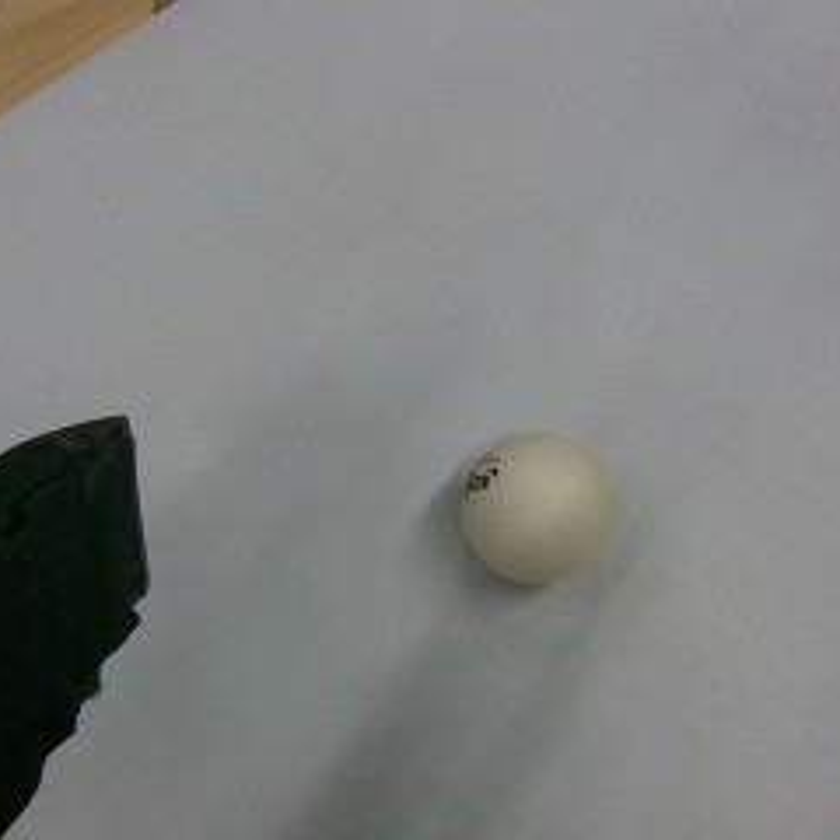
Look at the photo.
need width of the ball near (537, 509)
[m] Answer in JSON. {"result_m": 0.040}
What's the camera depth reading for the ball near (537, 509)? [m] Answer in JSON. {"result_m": 0.188}
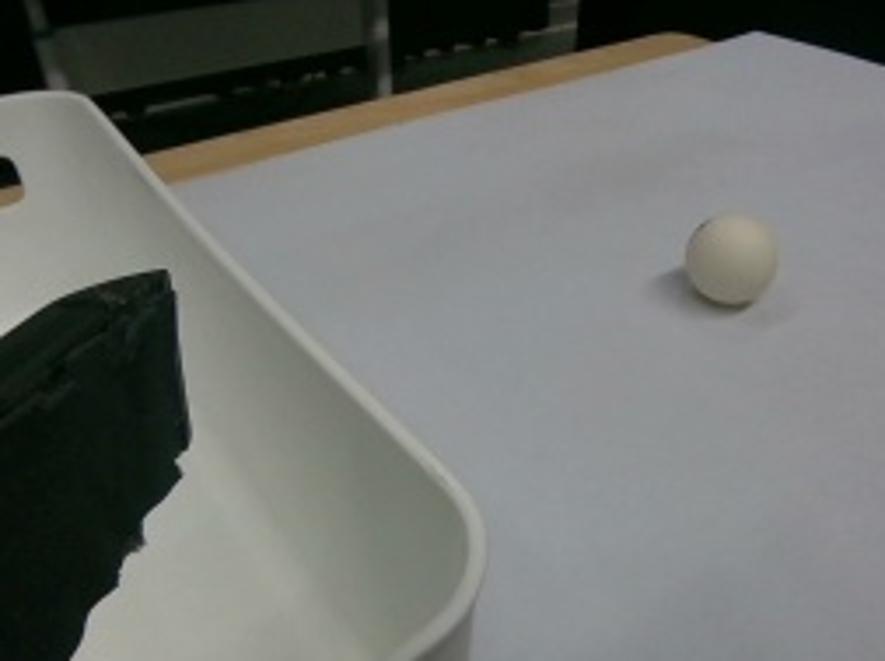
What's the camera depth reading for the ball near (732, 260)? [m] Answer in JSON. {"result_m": 0.323}
